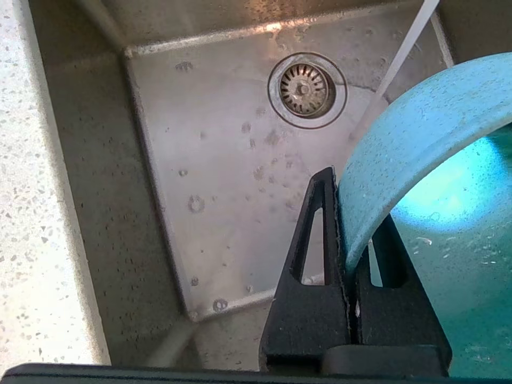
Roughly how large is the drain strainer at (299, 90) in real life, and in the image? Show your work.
Real span ≈ 11.7 cm
Edge pixels: (268, 90), (346, 90)
Span in the image = 346 - 268 = 78 px
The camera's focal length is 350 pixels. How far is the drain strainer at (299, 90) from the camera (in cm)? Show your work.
Depth = focal length * real span / span in the image = 350 * 11.7 / 78 = 52.5 cm
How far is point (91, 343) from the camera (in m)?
0.241
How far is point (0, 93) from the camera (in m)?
0.249
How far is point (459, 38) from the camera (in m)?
0.516
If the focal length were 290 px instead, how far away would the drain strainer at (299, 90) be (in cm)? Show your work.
Depth = focal length * real span / span in the image = 290 * 11.7 / 78 = 43.5 cm
